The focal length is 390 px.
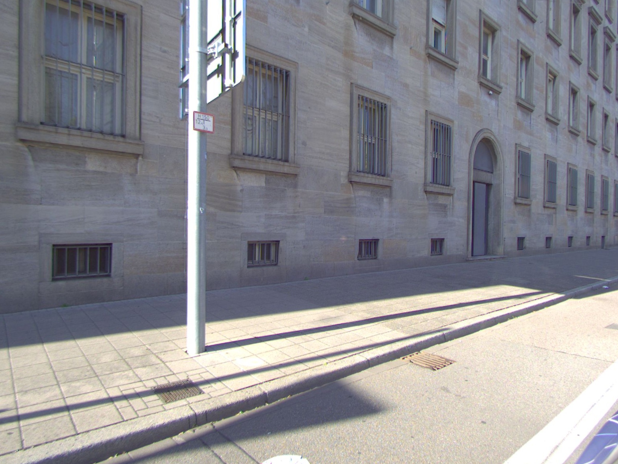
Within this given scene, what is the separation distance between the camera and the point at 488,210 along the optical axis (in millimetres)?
15602

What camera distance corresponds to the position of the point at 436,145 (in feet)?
39.8

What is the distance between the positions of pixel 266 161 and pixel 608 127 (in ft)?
91.8

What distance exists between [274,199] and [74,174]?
3.72 metres

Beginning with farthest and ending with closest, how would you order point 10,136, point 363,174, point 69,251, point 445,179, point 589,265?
point 589,265
point 445,179
point 363,174
point 69,251
point 10,136

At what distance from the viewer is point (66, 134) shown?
5735 millimetres

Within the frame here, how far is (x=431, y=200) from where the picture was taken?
12.2 meters

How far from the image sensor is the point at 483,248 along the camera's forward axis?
48.9 ft

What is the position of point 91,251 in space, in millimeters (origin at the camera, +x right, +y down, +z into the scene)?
(-3483, 296, 6235)

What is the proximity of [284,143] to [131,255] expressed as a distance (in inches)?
149

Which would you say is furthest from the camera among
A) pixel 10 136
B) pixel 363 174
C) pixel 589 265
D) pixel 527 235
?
pixel 527 235

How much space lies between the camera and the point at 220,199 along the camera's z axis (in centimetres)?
749

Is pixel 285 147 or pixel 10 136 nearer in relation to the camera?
pixel 10 136

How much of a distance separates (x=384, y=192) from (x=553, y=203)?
12549mm

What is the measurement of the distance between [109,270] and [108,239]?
50 cm

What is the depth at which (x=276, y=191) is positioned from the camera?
835 cm

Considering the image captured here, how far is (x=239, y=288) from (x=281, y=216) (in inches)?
70.3

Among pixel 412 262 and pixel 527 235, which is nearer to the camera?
pixel 412 262

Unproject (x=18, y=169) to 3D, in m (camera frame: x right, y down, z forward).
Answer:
(-4.10, -0.85, 5.47)

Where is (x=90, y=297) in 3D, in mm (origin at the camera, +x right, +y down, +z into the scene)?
(-3398, 980, 6049)

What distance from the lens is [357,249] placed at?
10006 millimetres

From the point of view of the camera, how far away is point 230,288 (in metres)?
7.51

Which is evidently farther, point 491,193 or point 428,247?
point 491,193
